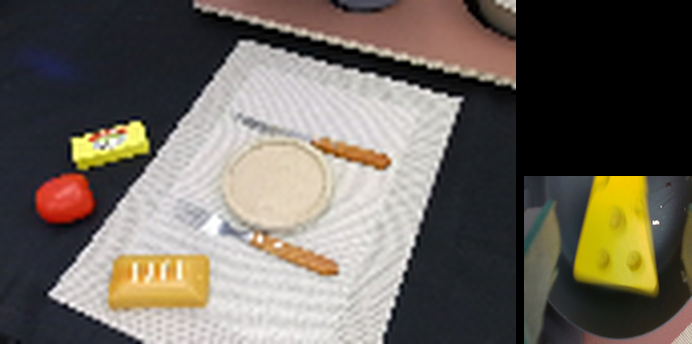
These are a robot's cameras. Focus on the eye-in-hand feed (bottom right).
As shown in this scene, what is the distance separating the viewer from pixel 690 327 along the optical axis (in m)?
0.26

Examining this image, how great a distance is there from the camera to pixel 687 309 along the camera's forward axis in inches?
9.93

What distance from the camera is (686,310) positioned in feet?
0.83
